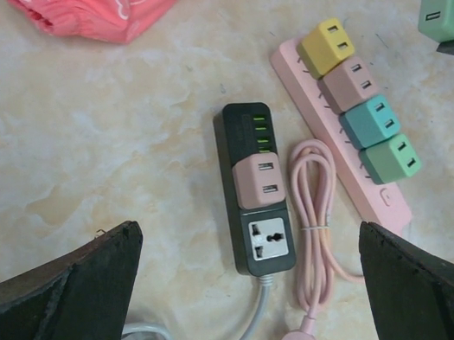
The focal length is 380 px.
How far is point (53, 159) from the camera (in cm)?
31.0
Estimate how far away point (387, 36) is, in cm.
46.9
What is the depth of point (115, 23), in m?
0.31
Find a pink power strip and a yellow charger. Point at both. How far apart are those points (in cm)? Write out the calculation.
Pink power strip: at (379, 201), depth: about 38.8 cm
Yellow charger: at (325, 48), depth: about 34.8 cm
Difference across the image: about 15.8 cm
Depth difference = 38.8 - 34.8 = 4.0 cm
Distance = sqrt(difference across the image^2 + depth difference^2) = sqrt(15.8^2 + 4.0^2) = 16.3 cm
